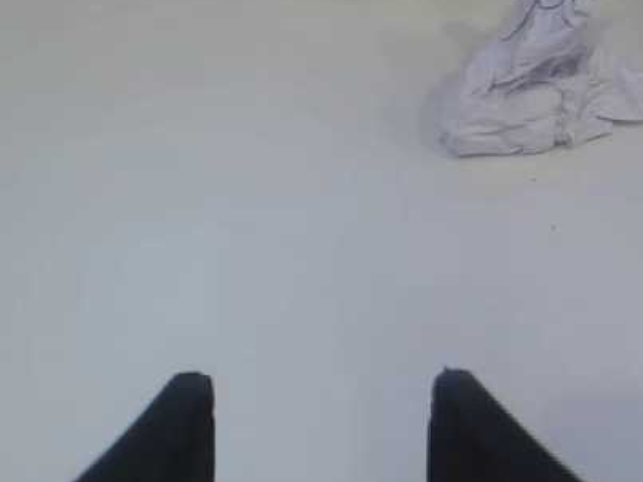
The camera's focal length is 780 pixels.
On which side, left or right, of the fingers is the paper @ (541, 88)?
Right.
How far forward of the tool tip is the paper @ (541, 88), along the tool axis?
About 323 mm.
